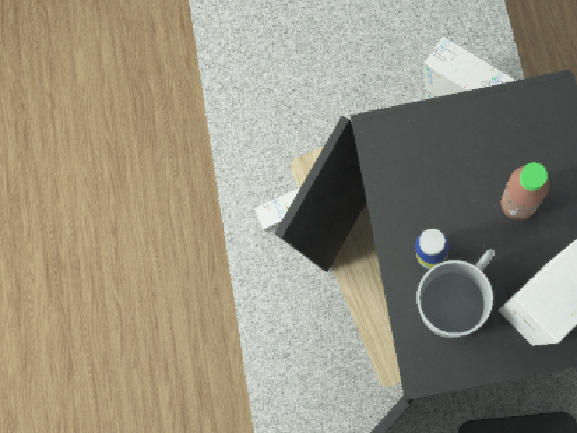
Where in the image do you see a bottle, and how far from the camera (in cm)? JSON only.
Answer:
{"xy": [524, 192], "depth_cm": 65.2}

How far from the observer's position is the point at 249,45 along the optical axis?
1306 mm

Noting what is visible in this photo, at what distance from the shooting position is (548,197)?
2.436 ft

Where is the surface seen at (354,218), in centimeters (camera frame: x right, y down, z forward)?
(13.0, 0.4, 113.0)

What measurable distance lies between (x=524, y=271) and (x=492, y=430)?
41.8cm

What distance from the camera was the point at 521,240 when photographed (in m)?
0.738

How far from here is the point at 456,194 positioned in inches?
30.52

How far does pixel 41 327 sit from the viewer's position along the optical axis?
1961 mm

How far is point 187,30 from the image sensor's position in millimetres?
2090

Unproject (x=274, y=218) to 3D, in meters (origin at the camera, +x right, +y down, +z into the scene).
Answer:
(-0.023, 0.005, 1.160)

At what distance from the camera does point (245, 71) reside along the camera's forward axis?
4.243ft

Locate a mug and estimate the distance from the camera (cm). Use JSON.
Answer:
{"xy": [456, 296], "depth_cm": 73.9}

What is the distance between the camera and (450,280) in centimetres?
74.6
